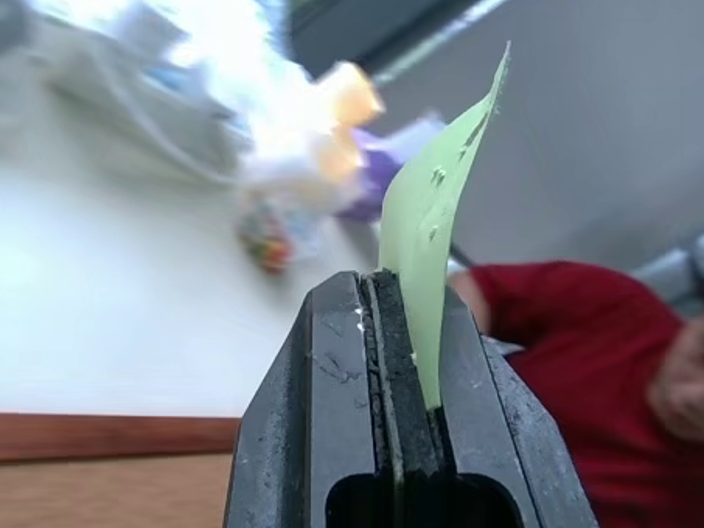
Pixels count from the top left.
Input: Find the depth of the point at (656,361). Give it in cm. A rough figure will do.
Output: About 90 centimetres from the camera.
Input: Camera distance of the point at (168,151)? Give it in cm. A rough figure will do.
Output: Approximately 39 centimetres.
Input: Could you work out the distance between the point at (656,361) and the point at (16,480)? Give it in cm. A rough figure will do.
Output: Just about 88 centimetres.
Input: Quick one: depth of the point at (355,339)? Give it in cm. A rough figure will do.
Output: Somewhere near 7 centimetres.
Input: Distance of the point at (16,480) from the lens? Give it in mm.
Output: It's 217 millimetres away.
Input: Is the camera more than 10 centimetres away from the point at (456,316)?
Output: no
